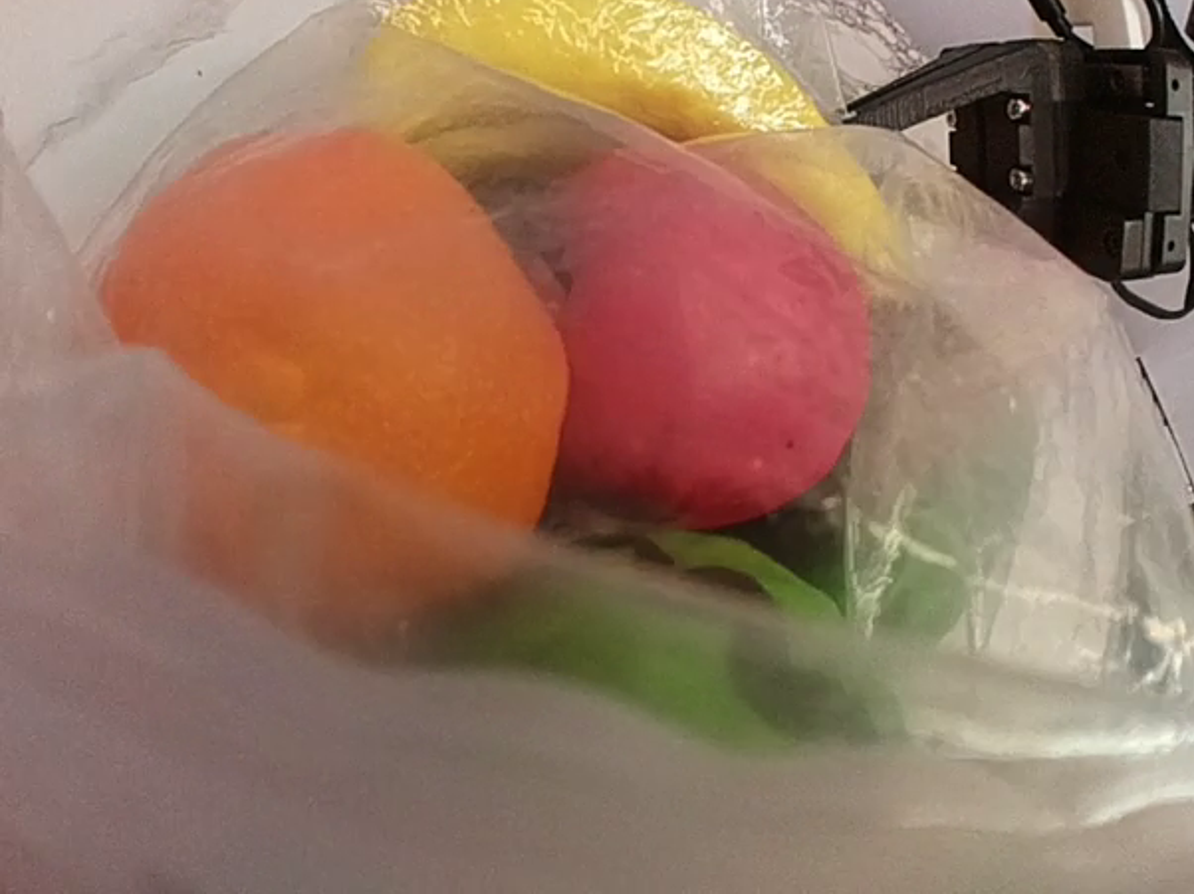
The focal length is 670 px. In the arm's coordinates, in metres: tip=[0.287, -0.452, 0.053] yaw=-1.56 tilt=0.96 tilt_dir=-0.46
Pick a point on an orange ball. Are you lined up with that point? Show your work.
Orange ball: pixel (324, 278)
Where the gripper would land if lowered straight down: (543, 756)
Gap right in the image ≈ -0.057 m
Gap up in the image ≈ 0.057 m
Image right, in the arm's axes = (cos(yaw), sin(yaw)) = (cos(-1.56), sin(-1.56)) = (0.011, -1.000)
Image up, in the arm's axes = (-sin(yaw), cos(yaw)) = (1.000, 0.011)
Move = gap right * image right + gap up * image up = -0.057 * (0.011, -1.000) + 0.057 * (1.000, 0.011) = (0.056, 0.058) m
Goal = tip + move = (0.287, -0.452) + (0.056, 0.058) = (0.343, -0.394) m
Length of the move = sqrt(0.056^2 + 0.058^2) = 0.081 m
Lined up (within 0.02 m)? 0.081 >= 0.02, so no
